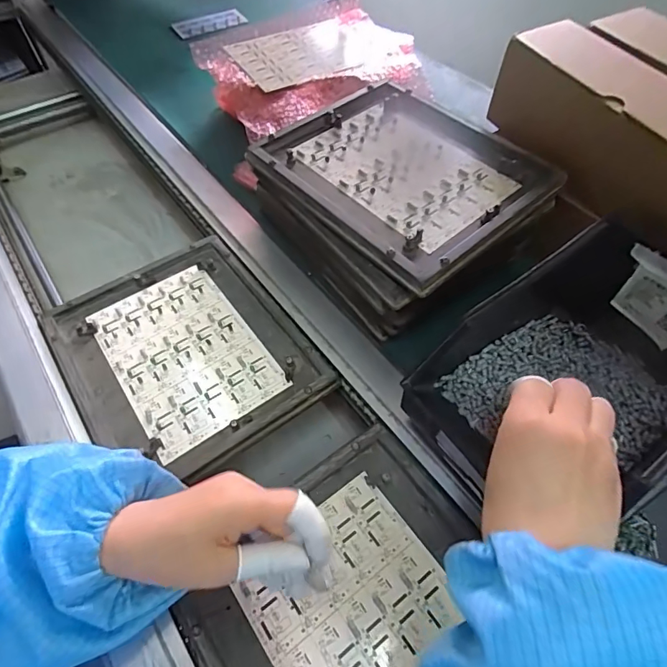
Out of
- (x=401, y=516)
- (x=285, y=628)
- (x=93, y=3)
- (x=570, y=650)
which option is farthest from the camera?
(x=93, y=3)

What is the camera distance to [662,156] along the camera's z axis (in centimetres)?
35.7

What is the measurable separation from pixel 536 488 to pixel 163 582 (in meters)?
0.221

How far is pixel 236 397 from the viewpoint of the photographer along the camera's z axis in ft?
1.332

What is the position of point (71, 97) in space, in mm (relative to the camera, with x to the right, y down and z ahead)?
(-521, -468, 874)

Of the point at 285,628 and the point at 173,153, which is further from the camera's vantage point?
the point at 173,153

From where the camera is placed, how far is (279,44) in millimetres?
624

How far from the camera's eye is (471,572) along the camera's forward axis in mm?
215

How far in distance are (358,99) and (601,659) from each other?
49.9cm

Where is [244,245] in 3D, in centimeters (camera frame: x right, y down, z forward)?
(-10.3, -10.3, 51.3)

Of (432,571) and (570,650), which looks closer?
(570,650)

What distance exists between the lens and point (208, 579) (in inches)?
10.41

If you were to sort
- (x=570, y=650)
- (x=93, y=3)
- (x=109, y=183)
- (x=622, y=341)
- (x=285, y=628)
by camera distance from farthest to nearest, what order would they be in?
(x=93, y=3), (x=109, y=183), (x=622, y=341), (x=285, y=628), (x=570, y=650)

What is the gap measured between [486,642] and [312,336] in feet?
0.983

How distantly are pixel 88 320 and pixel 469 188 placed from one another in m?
0.400

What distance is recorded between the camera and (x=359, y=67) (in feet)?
1.907

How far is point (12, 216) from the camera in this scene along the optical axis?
2.329 feet

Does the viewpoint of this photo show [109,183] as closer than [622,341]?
No

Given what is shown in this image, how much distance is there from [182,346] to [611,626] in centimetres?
38.4

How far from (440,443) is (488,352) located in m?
0.098

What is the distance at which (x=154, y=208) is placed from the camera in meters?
0.732

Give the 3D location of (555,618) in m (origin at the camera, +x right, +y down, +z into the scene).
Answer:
(0.088, 0.113, 0.175)

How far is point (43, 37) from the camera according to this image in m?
0.962
